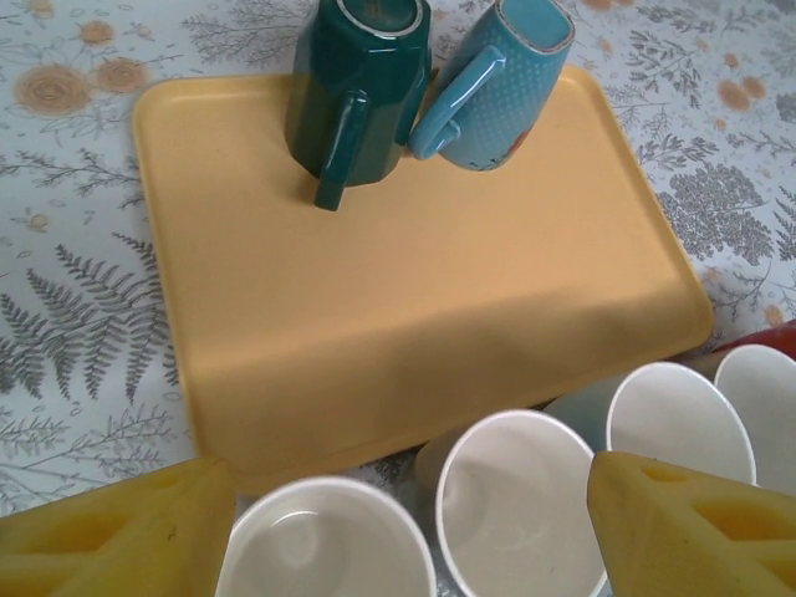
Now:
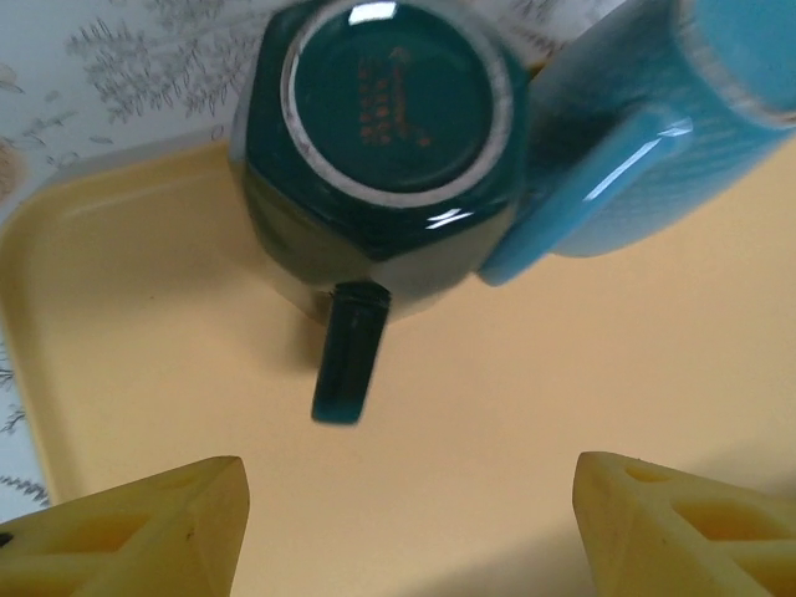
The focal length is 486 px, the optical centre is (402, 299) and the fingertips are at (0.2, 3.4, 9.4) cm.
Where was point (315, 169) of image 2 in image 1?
[346, 16]
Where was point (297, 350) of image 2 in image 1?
[302, 191]
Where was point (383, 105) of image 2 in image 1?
[372, 3]
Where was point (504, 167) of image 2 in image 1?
[419, 32]
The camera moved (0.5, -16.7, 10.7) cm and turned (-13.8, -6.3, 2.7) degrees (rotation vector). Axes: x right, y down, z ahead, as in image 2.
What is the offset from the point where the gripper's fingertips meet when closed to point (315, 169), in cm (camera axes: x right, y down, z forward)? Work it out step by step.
In image 1: (346, 16)
Lens distortion: small
Without the rotation = (346, 16) rotated by (13.8, 6.3, -2.7) degrees = (375, -164)
Shift in y = -164 − 169 = -333 px
Pixels from centre = -164 − 299 = -463 px
Depth = (focal length × move down − pixels from centre × move ahead) / shift = (486 × (-16.7) − (-463) × 10.7) / (-333) = (-8116.2 − (-4954.1)) / (-333) = -3162.1 / (-333) = 9.5 cm
Right of the camera = (x − centre x) × depth / focal length = (315 − 402) × 9.5 / 486 = -1.7 cm
Down from the camera = (y − centre y) × depth / focal length = (169 − 299) × 9.5 / 486 = -2.5 cm
Offset = (right, down, depth) − fingertips = (-1.7, -2.5, 9.5) − (0.2, 3.4, 9.4) = (-1.9, -5.9, 0.1) cm
Between the fingers? no
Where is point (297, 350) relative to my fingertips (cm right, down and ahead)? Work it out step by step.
In image 1: (302, 191)
Lens distortion: small
Without the rotation = (302, 191) rotated by (13.8, 6.3, -2.7) degrees = (343, 66)
Shift in y = 66 − 350 = -284 px
Pixels from centre = 66 − 299 = -233 px
Depth = (focal length × move down − pixels from centre × move ahead) / shift = (486 × (-16.7) − (-233) × 10.7) / (-284) = (-8116.2 − (-2493.1)) / (-284) = -5623.1 / (-284) = 19.8 cm
Right of the camera = (x − centre x) × depth / focal length = (297 − 402) × 19.8 / 486 = -4.3 cm
Down from the camera = (y − centre y) × depth / focal length = (350 − 299) × 19.8 / 486 = 2.1 cm
Offset = (right, down, depth) − fingertips = (-4.3, 2.1, 19.8) − (0.2, 3.4, 9.4) = (-4.5, -1.3, 10.4) cm
Between the fingers? no
